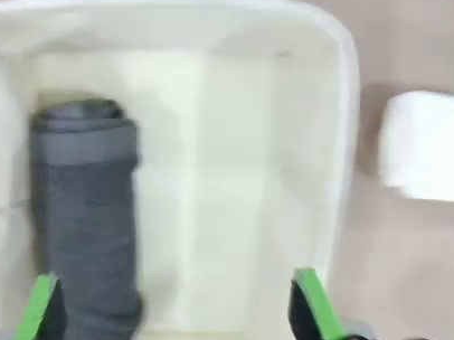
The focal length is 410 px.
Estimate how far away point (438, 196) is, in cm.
28.3
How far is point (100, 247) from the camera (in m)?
0.281
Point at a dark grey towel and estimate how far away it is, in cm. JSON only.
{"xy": [84, 141], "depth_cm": 26.4}
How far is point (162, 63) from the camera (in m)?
0.316
